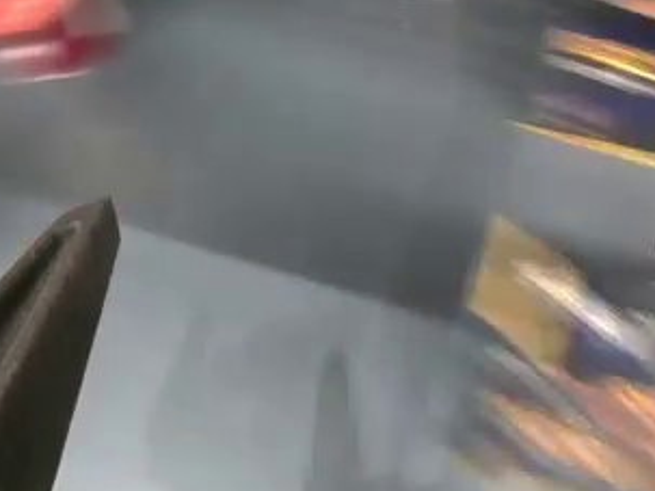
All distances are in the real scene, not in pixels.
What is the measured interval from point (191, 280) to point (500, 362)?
0.145 meters

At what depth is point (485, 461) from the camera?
285mm

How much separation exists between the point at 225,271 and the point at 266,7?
0.562 feet

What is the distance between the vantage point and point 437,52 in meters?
0.401

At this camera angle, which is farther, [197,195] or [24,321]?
[197,195]

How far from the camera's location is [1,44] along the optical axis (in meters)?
0.376

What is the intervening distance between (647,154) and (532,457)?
0.182 metres

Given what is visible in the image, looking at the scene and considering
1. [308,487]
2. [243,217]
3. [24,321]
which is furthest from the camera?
[243,217]

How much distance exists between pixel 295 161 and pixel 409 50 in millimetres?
98

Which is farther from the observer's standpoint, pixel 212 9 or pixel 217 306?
pixel 212 9

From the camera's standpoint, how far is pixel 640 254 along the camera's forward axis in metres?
0.339

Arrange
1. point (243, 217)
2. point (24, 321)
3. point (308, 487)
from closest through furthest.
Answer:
point (24, 321)
point (308, 487)
point (243, 217)

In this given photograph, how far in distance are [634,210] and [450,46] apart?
0.133 m

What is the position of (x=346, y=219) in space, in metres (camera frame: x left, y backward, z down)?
(-0.010, -0.353, -0.013)

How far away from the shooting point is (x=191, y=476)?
11.04 inches

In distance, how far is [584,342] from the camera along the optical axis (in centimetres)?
31.5

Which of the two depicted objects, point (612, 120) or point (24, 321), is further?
point (612, 120)

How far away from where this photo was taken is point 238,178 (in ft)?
1.205

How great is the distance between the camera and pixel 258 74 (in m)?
0.410

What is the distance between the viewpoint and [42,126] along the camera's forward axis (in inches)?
15.14

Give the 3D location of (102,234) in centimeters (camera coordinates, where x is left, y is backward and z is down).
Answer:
(3.6, -11.6, -0.2)

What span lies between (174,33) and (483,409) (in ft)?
0.932

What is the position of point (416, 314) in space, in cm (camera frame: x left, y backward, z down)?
(-4.1, -32.4, 3.2)
